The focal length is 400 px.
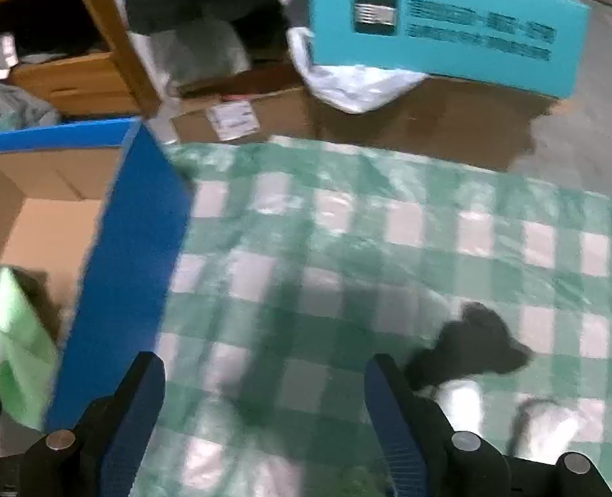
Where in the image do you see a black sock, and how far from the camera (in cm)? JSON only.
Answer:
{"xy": [470, 349], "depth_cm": 24.4}

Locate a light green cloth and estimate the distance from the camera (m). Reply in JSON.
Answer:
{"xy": [18, 339], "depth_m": 0.249}

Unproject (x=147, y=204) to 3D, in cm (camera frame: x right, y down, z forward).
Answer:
(-10.7, -3.0, 25.9)

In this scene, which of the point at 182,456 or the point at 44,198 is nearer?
the point at 182,456

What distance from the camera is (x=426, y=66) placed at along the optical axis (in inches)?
17.25

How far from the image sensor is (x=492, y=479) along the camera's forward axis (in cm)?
6.3

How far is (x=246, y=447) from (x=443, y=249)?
20.5 centimetres

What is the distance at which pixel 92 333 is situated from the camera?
0.661 feet

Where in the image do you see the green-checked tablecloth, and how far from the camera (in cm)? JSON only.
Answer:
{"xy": [413, 256], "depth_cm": 30.3}

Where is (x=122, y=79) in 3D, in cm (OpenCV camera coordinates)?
(-38.2, -36.5, 74.4)

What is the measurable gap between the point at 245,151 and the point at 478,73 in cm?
31.0

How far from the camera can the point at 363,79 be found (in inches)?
17.89

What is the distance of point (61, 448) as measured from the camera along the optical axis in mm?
65

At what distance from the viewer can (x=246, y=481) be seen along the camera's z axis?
237 mm

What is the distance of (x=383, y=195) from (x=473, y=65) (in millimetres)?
254

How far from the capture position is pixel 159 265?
285 mm

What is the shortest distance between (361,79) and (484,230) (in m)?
0.252

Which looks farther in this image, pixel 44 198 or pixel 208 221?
pixel 44 198

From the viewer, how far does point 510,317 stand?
0.925ft

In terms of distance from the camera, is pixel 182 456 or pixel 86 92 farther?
pixel 86 92
